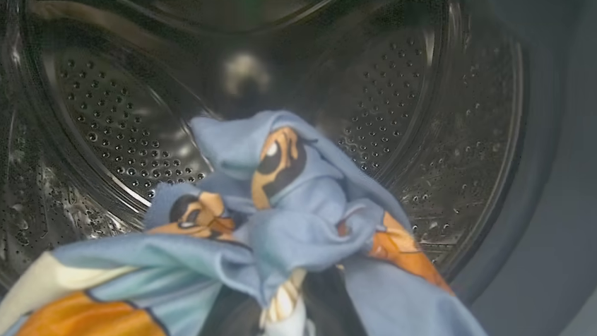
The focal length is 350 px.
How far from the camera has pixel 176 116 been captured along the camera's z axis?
0.403m

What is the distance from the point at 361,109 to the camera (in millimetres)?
414

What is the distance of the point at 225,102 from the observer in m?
0.406

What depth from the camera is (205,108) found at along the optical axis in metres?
0.408

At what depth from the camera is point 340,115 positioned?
1.392 ft

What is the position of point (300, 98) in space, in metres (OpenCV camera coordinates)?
(0.002, -0.082, 0.416)

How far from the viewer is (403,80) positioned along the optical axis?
38.7 cm

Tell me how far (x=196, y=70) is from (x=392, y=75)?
0.717 ft

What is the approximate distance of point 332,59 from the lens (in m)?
0.397

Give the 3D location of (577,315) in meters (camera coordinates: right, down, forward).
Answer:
(0.110, 0.058, 0.134)

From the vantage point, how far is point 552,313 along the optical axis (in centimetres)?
14.4

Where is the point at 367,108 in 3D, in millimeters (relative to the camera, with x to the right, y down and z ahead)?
(79, -69, 411)

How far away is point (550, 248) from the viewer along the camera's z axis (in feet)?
0.494
